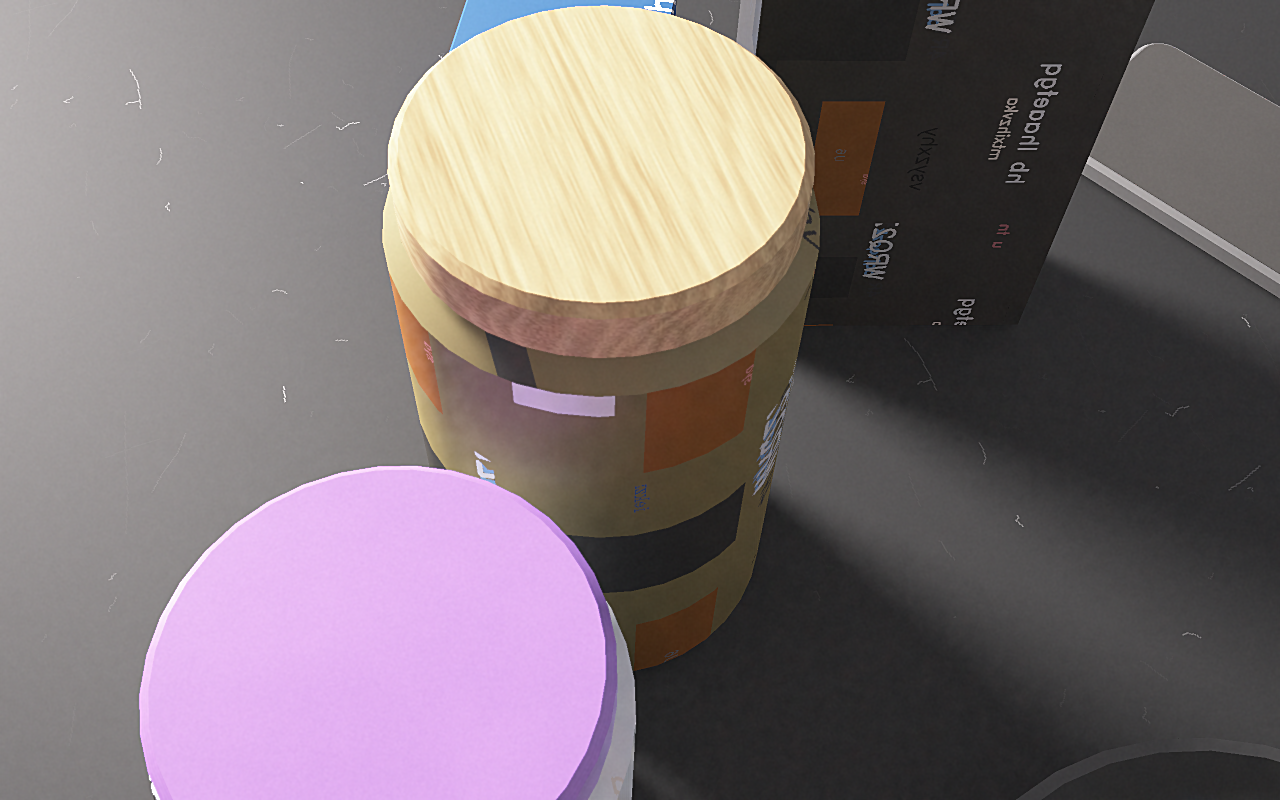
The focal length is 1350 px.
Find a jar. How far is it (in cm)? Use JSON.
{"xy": [609, 292], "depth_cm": 22.4}
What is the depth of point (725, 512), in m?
0.29
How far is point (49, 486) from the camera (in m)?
0.38
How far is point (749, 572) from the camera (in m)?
0.35
